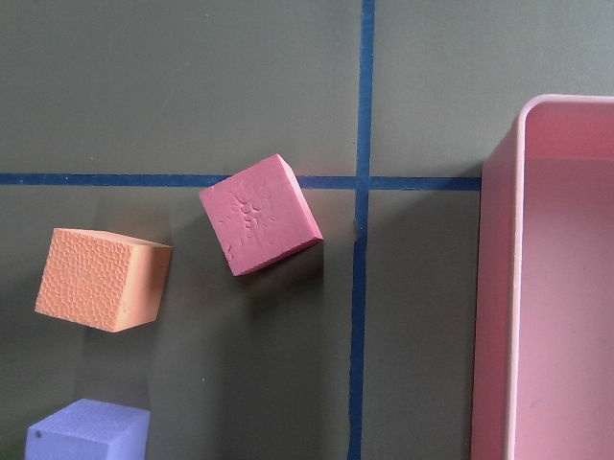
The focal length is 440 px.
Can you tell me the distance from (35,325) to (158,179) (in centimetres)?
15.9

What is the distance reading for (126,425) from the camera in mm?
324

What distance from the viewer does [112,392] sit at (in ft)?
1.167

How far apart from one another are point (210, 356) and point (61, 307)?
0.112m

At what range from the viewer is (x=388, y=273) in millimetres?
333

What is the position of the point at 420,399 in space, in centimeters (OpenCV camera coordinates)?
(8.3, 12.6, 32.6)

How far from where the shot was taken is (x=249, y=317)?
0.345 meters

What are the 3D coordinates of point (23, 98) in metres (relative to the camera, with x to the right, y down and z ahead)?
(-0.243, -0.112, 0.378)

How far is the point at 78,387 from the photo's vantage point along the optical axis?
1.180ft

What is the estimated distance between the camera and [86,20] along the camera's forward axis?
374mm

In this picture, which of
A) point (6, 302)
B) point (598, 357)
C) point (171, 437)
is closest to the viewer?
point (598, 357)

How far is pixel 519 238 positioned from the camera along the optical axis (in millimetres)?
227

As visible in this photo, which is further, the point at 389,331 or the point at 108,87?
the point at 108,87

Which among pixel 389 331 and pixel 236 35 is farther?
pixel 236 35

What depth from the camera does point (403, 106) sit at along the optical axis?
0.337 metres

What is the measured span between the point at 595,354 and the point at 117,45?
1.434ft

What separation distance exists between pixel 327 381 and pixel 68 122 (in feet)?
0.984

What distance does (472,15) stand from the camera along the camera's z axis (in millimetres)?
334

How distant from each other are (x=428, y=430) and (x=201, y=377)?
175 mm

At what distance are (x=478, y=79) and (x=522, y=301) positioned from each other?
0.167 m

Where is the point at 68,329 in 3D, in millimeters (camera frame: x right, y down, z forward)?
(-196, 83, 363)

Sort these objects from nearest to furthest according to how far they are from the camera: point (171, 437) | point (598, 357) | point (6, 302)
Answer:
point (598, 357) → point (171, 437) → point (6, 302)
